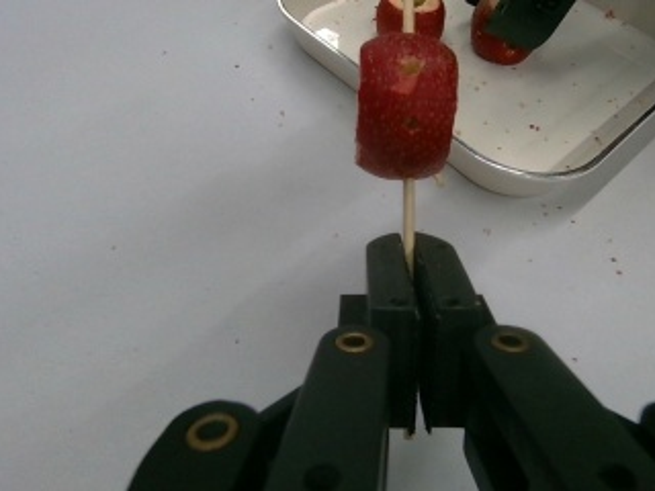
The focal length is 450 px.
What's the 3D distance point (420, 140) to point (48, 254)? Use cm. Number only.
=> 12.3
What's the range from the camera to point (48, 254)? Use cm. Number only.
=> 14.2
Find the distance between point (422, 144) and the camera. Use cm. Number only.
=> 7.6
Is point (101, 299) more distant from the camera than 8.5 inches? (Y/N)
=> N
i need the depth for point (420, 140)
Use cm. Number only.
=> 7.6
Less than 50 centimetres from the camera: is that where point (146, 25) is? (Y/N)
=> Y
